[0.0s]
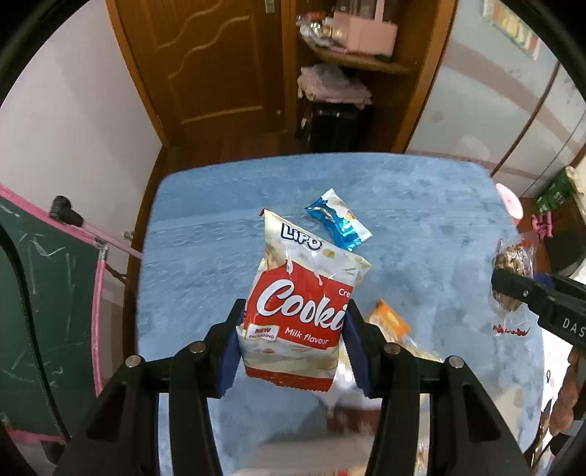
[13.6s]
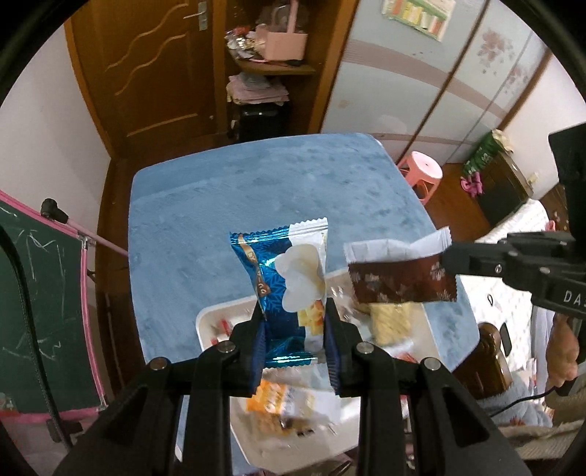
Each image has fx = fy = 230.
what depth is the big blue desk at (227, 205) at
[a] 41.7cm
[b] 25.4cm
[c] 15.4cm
[a]
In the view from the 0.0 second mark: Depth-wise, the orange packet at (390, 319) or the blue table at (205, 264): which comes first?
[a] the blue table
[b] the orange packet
[b]
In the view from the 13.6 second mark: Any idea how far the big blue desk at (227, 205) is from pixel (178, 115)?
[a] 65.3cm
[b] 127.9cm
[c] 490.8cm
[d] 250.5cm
[b]
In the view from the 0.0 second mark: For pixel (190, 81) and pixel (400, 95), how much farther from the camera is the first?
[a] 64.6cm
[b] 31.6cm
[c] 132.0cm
[b]
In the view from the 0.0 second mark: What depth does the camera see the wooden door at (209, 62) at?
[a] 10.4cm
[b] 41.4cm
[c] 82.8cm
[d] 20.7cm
[c]
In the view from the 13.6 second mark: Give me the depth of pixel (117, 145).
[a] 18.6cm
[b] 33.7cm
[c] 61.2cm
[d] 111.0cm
[d]
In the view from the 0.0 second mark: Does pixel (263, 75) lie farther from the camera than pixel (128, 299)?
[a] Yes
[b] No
[a]
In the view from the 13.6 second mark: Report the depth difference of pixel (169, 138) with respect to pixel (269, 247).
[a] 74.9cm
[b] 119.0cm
[b]
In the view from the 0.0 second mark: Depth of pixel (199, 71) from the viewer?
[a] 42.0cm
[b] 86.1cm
[b]
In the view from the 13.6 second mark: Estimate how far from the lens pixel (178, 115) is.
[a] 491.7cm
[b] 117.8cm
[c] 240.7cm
[b]
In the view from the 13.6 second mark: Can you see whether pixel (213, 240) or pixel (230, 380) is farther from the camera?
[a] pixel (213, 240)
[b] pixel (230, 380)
[a]
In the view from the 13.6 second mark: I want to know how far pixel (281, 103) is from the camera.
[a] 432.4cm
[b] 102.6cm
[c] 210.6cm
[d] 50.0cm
[b]
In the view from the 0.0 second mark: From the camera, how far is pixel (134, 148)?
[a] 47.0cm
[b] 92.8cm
[b]
